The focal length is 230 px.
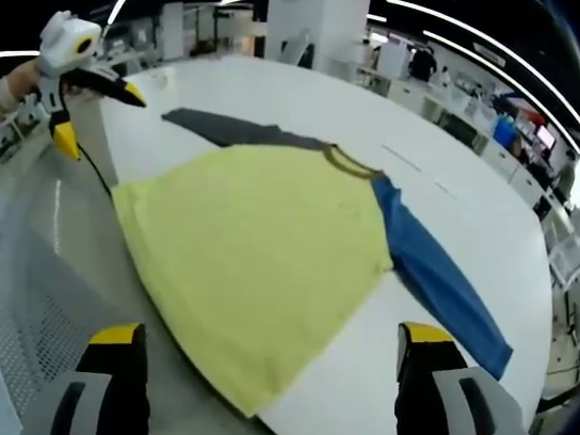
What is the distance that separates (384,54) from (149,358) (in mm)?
2790

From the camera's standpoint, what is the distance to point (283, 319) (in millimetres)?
217

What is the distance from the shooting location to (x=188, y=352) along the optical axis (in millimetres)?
174

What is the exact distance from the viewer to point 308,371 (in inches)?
7.20

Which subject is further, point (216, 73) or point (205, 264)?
point (216, 73)

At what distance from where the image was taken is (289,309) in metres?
0.23

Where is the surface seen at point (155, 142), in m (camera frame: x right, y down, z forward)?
(-0.300, -0.175, 0.426)

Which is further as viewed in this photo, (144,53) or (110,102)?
(144,53)

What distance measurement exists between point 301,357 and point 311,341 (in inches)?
0.80

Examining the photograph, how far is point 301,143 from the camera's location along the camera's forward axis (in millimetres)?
468

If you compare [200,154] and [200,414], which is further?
[200,154]

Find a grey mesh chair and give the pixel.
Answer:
(35,302)

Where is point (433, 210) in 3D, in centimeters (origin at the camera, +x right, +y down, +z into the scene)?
(29.0, -1.7, 39.0)

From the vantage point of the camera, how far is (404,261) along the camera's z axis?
284 mm

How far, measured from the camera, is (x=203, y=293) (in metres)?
0.22

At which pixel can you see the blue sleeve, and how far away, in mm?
(440, 286), 267 mm

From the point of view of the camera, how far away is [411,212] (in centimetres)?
36.9

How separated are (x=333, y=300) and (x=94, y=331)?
28.2cm

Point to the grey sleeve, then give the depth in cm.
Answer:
(227, 129), 48.2 cm

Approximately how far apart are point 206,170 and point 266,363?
0.31 meters
